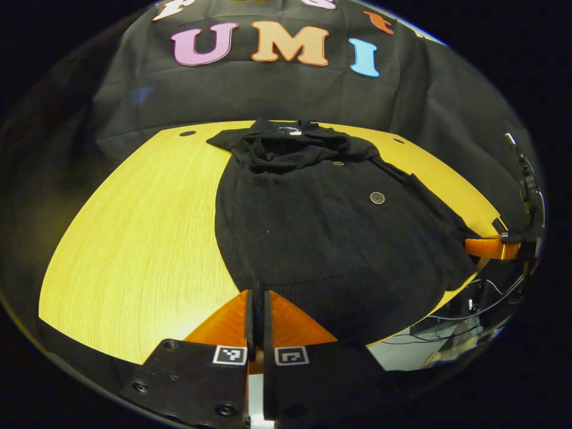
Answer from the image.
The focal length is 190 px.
Prompt: What is the true 3D distance from the black button-front garment at pixel x=320, y=239 to the wooden table at pixel x=136, y=239?
A. 20 centimeters
B. 32 centimeters
Response: A.

Prompt: What's nearer the camera in this picture, the wooden table at pixel x=136, y=239 or the spot at pixel x=267, y=347?
A. the spot at pixel x=267, y=347
B. the wooden table at pixel x=136, y=239
Response: A.

Prompt: Can you tell me which is farther away, the spot at pixel x=193, y=274 or the black button-front garment at pixel x=320, y=239?
A. the black button-front garment at pixel x=320, y=239
B. the spot at pixel x=193, y=274
Response: A.

Prompt: Tell me which of the spot at pixel x=267, y=249 and the spot at pixel x=377, y=99 sits nearer to the lens.
A. the spot at pixel x=377, y=99
B. the spot at pixel x=267, y=249
Response: B.

Prompt: From the camera, how far is the spot at pixel x=119, y=114?
A. 49 centimeters
B. 30 centimeters
Response: A.

Prompt: How far away from the viewer does the spot at pixel x=213, y=99 sit?
A. 63 centimeters
B. 125 centimeters
C. 176 centimeters
D. 88 centimeters
Response: A.

